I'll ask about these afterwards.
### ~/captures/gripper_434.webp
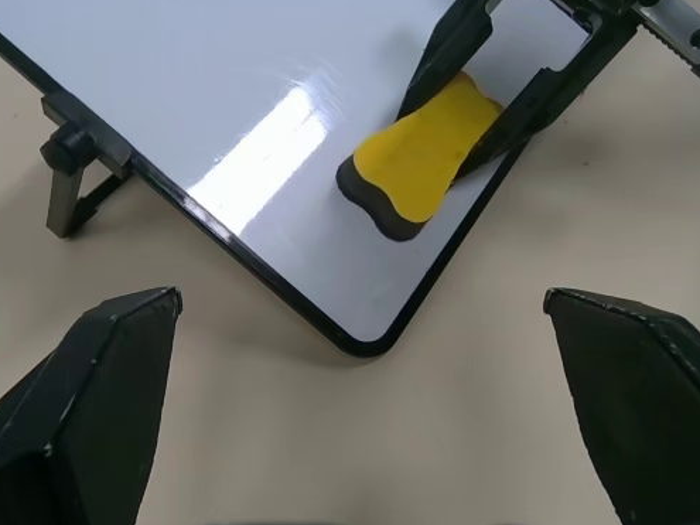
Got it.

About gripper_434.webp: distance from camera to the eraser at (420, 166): 197 mm
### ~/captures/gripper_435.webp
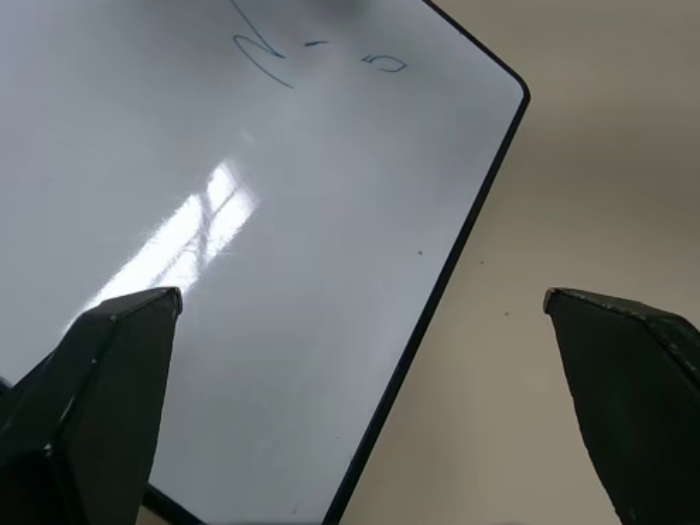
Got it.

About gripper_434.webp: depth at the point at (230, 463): 180 mm
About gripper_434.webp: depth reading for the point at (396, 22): 230 mm
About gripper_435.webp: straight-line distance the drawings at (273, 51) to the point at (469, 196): 92 mm
